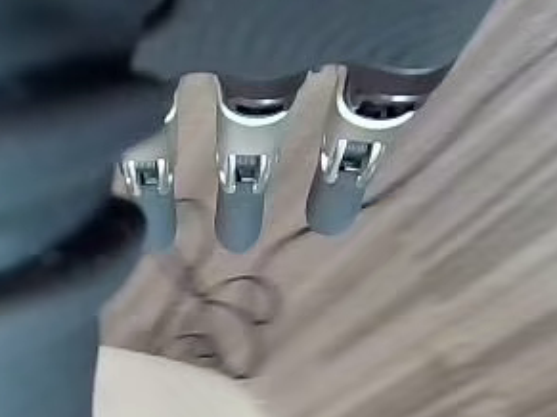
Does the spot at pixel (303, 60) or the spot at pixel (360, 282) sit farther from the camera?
The spot at pixel (360, 282)
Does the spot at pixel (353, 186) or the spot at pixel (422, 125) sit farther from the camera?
The spot at pixel (422, 125)
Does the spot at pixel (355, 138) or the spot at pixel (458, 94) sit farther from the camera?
The spot at pixel (458, 94)
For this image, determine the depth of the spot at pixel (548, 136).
68.4 cm
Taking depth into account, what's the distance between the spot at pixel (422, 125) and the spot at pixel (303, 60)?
74.2 cm
